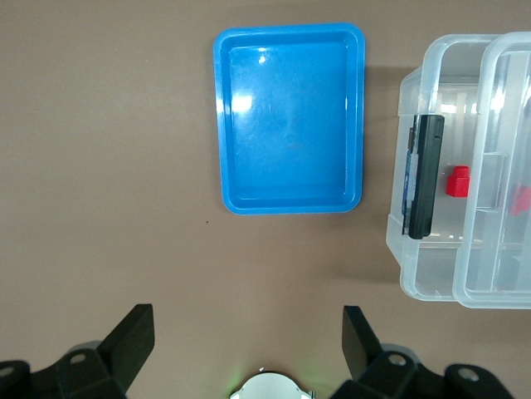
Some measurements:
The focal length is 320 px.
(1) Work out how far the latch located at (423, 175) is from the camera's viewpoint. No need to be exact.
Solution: About 0.45 m from the camera.
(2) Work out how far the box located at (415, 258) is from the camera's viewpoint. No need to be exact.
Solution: About 0.49 m from the camera.
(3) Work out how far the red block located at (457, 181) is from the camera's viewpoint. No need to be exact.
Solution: About 0.59 m from the camera.
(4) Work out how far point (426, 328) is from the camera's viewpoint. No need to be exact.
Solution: About 0.70 m from the camera.
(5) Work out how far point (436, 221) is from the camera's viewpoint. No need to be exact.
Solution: About 0.64 m from the camera.
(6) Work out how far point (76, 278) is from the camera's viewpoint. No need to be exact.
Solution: About 0.70 m from the camera.
